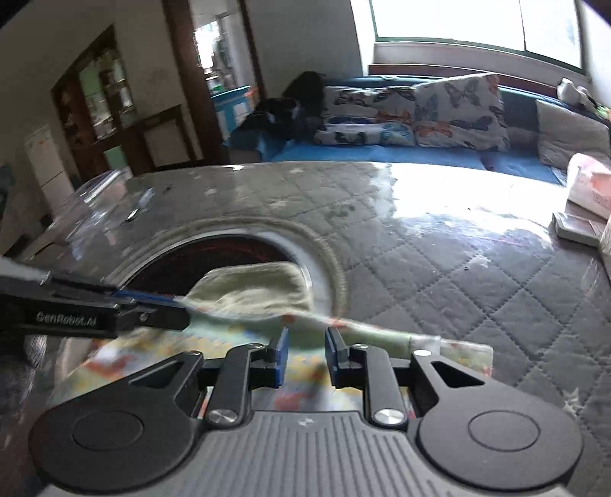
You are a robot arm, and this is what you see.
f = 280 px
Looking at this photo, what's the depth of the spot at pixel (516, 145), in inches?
I'd say 50.7in.
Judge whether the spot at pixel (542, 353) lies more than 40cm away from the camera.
No
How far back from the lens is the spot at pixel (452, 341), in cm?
That's 16.8cm.
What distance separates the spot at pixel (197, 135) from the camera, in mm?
Estimated at 2451mm.
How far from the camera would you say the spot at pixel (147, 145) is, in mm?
It's 2658mm away.
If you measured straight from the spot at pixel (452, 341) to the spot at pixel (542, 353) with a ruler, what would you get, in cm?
Best guess: 8.3cm.
